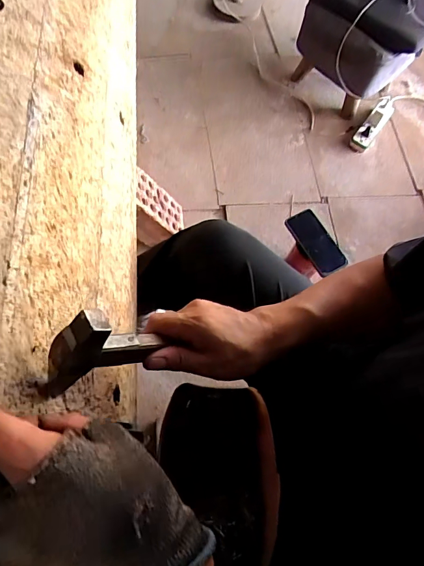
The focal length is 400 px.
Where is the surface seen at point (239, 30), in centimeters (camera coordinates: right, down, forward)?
(9.5, -86.8, 136.8)

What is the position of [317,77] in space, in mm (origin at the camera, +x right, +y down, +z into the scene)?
(338, -663, 1281)

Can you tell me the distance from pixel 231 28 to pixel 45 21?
1.124 meters

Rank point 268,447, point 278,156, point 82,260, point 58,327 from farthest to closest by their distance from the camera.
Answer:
1. point 278,156
2. point 268,447
3. point 82,260
4. point 58,327

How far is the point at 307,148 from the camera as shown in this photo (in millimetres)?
1194

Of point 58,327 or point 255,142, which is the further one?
point 255,142

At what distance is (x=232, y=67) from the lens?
1296 millimetres

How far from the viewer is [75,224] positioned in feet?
1.331

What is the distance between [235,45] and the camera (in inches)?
52.56

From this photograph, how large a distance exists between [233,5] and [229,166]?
687 millimetres

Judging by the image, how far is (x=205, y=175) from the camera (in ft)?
3.742

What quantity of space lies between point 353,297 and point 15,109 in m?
0.393

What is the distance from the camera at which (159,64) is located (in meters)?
1.249

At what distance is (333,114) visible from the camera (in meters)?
1.269

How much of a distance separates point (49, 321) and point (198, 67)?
1194 millimetres

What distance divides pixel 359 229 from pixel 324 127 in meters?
0.359

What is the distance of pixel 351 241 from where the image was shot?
108.5 centimetres

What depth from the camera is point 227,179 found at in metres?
1.147

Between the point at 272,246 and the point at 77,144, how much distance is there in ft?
2.324

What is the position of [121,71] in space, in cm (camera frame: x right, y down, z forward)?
(-14.0, -32.5, 61.3)

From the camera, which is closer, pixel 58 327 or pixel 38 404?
pixel 38 404

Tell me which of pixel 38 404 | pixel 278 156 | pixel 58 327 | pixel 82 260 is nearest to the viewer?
pixel 38 404

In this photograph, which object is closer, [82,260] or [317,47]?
[82,260]
